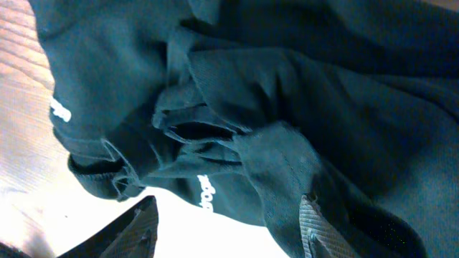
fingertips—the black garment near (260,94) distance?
roughly 55 millimetres

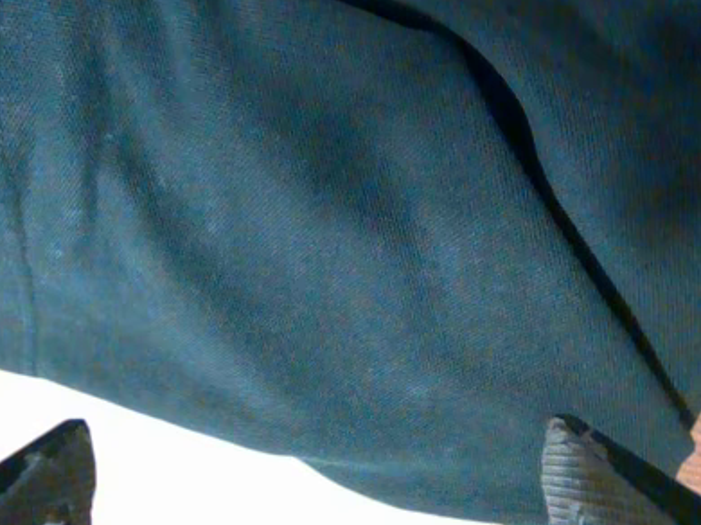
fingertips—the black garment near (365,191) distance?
roughly 69 millimetres

